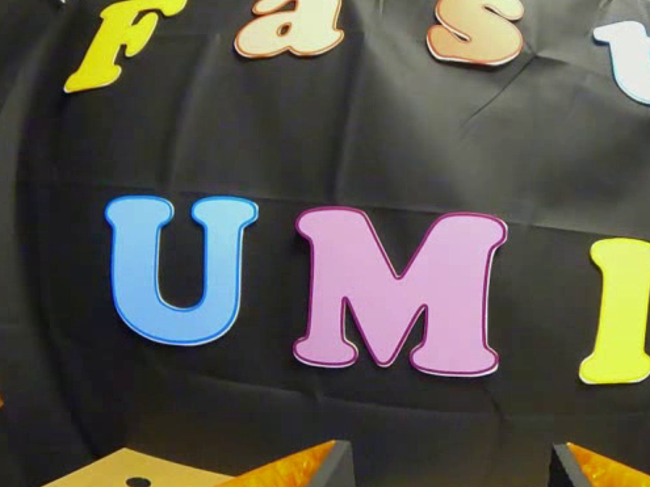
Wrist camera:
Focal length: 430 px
How far do you reckon pixel (159, 317) is from pixel (524, 330), in cm? Leave out the unit.
Answer: 65.6
Pixel (244, 232) closer than 40 cm to the lens? (yes/no)
Answer: no
How far back from the lens is pixel (511, 134), in cm? Leave out the unit.
Answer: 68.8
Which of pixel (159, 317) and pixel (524, 330) is at the front, depth-wise?
Answer: pixel (524, 330)
Find the depth of pixel (167, 314). [cm] Leave out the unit.
Answer: 73.7
Give me the depth of pixel (507, 147). [cm] Leave out the unit.
Answer: 68.5
What depth does the camera see pixel (290, 141) at, in cm? Leave out the unit.
Answer: 74.7
